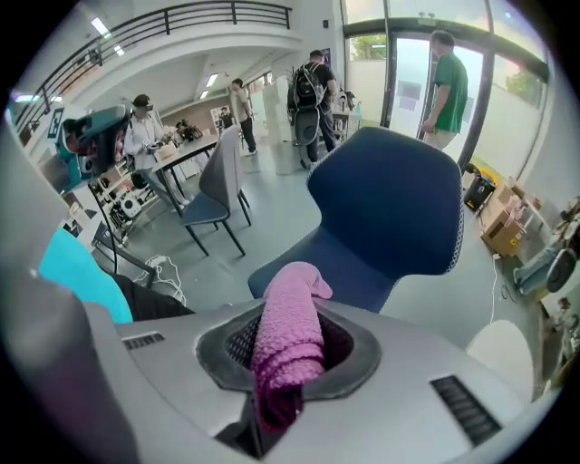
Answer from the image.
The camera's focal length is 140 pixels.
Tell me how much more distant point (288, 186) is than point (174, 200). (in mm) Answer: It's 761 mm farther away.
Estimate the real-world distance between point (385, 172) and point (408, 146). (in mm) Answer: About 85 mm, straight-line.
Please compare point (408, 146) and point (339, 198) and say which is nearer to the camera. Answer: Pretty sure it's point (408, 146).
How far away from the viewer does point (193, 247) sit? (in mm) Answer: 1119 mm or so.
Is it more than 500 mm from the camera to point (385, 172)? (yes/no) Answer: no
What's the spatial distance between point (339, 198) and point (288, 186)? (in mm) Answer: 1376 mm
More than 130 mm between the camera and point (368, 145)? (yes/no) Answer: yes
